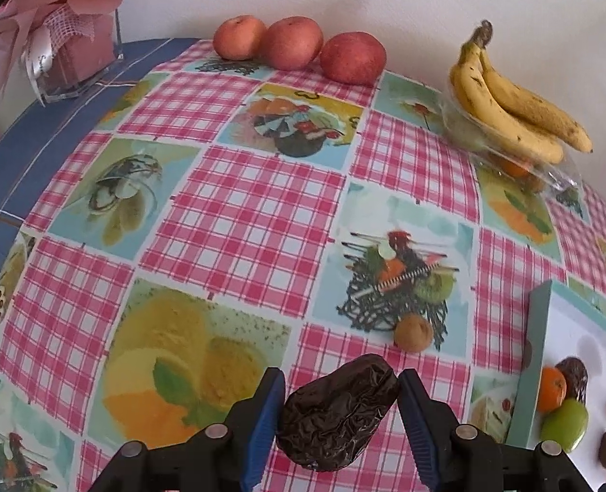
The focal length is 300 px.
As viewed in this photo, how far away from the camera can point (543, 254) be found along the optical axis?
22.2 centimetres

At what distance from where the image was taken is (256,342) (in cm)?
16.8

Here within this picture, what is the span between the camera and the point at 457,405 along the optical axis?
0.156 metres

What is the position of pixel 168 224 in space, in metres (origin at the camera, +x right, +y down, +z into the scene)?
(-0.099, -0.019, 0.203)

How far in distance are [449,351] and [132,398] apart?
210mm

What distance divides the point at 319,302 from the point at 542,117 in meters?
0.320

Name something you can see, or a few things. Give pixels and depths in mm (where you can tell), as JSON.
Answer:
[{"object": "dark wrinkled fruit", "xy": [340, 412], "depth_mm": 88}, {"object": "pink gift box", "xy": [75, 47]}]

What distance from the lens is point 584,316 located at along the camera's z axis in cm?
18.2

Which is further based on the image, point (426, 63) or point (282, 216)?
point (426, 63)

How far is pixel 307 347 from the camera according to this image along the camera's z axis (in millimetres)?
169

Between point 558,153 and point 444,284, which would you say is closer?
point 444,284

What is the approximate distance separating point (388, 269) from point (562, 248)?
22.2 cm

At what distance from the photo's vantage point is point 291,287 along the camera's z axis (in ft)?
0.616

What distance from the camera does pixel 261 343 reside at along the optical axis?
0.168 meters

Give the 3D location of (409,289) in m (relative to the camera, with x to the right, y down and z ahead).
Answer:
(0.074, 0.029, 0.195)

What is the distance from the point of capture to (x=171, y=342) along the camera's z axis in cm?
16.3

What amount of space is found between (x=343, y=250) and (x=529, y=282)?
17.4 centimetres

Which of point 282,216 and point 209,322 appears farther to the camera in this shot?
point 282,216
